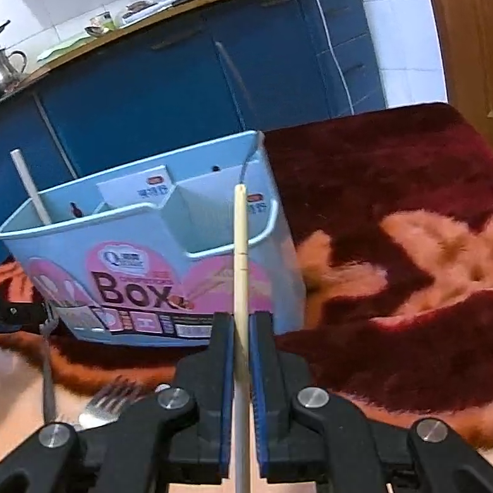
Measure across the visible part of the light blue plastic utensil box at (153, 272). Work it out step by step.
Physical span: about 12.5 cm
Edge pixels: (125, 165), (173, 345)
Apparent span = sqrt((173 - 125)^2 + (345 - 165)^2) = 186 px
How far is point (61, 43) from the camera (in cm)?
106.0
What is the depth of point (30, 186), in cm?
27.4
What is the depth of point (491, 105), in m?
1.103
